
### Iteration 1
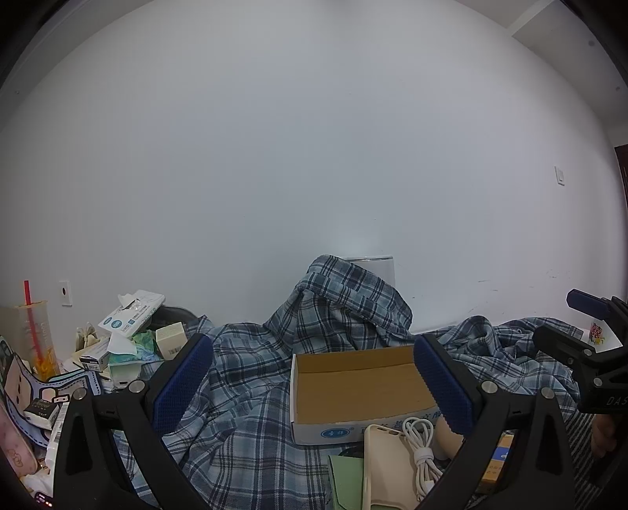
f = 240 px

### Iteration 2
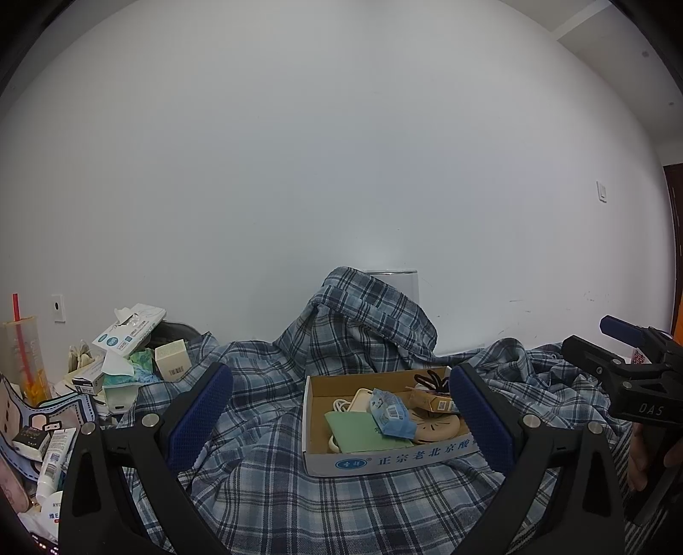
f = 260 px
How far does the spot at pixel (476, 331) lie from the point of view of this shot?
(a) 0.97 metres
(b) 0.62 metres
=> b
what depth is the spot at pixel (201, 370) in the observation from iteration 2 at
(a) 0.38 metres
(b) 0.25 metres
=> a
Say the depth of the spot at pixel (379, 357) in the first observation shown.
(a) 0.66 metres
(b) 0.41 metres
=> b
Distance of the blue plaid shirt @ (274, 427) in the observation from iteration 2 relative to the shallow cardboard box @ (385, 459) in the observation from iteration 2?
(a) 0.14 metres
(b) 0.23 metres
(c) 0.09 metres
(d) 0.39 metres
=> a
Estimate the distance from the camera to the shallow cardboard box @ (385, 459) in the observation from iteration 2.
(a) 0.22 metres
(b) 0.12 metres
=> a
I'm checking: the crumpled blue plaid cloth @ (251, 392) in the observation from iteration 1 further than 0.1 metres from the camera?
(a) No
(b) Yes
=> b
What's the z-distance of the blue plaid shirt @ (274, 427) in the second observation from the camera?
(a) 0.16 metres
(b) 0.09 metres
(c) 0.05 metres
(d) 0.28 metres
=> d
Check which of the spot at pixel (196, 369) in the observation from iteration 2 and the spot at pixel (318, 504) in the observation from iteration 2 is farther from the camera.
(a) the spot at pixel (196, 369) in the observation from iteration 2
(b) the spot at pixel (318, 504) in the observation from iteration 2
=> a
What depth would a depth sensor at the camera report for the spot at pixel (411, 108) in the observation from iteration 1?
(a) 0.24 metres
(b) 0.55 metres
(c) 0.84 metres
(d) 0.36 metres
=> b
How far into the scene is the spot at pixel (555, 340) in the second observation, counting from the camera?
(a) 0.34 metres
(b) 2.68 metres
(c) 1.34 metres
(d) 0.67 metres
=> d
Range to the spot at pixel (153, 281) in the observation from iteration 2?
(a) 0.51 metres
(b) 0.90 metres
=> a
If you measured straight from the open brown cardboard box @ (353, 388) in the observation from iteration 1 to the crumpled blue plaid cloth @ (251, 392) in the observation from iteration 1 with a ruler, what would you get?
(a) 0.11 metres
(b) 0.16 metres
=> b
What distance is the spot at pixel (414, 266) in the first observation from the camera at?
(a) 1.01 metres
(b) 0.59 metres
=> b
